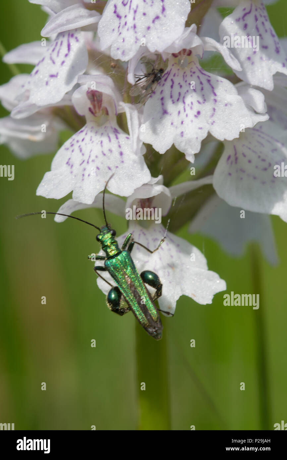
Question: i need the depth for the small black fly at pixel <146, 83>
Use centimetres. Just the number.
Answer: 6.0

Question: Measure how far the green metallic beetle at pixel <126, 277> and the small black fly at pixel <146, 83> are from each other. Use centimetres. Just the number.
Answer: 1.5

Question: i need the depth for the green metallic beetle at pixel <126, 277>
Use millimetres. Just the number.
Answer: 63

